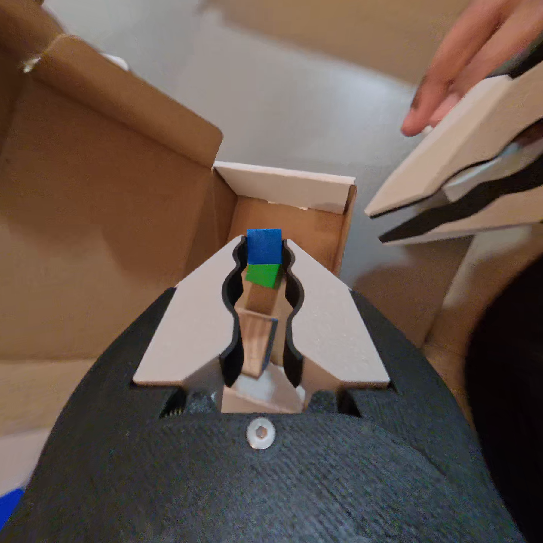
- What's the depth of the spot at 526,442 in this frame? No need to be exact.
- 20 cm
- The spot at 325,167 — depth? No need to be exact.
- 22 cm
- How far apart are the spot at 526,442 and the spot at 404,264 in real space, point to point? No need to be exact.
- 16 cm
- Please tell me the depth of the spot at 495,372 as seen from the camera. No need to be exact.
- 22 cm
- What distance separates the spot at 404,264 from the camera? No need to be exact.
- 20 cm
